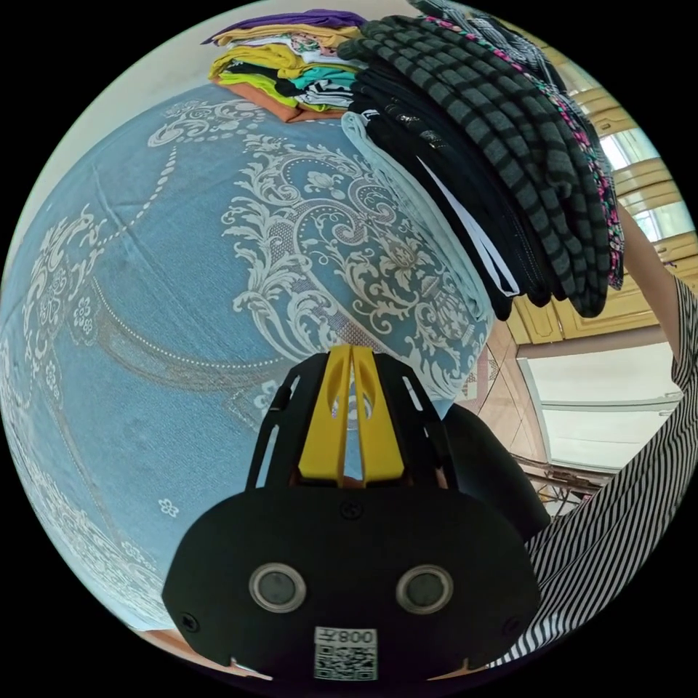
How far away does pixel [195, 254] sit from the point where this was shot?
=> 13.0 cm
How far off is pixel [199, 235] from whoever took this picture?
=> 13.1 cm
dist pixel [195, 254] to pixel [199, 235]?
=> 1.9 cm
